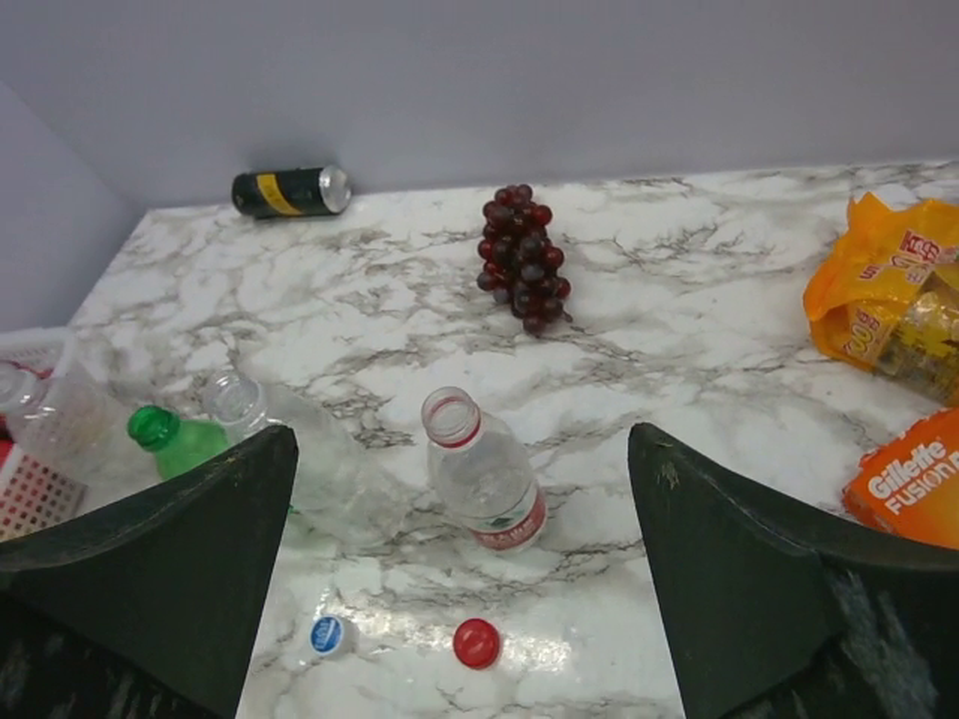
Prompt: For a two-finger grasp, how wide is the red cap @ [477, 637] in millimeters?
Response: 33 mm.

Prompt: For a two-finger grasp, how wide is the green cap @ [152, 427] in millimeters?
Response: 31 mm.

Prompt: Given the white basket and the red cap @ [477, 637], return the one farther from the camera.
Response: The white basket.

